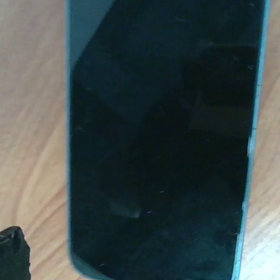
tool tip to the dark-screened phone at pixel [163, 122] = 4.3 cm
